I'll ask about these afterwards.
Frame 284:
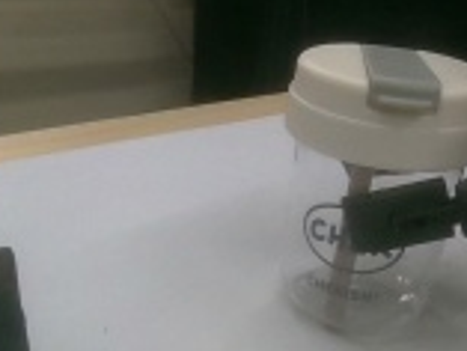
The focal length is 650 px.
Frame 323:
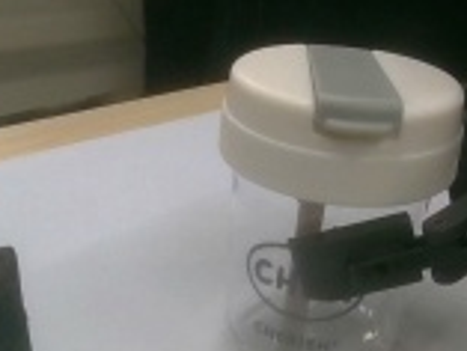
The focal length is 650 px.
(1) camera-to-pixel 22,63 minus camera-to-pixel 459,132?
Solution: 142.4cm
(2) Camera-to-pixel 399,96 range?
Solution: 19.6cm
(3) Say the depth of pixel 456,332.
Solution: 28.2cm
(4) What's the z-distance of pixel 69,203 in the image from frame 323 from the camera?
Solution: 36.6cm
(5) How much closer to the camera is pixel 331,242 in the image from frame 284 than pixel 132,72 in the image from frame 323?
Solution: 161.8cm
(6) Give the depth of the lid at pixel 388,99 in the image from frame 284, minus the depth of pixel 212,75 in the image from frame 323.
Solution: -142.7cm
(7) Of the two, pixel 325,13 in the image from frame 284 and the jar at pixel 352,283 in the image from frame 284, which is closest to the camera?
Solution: the jar at pixel 352,283 in the image from frame 284
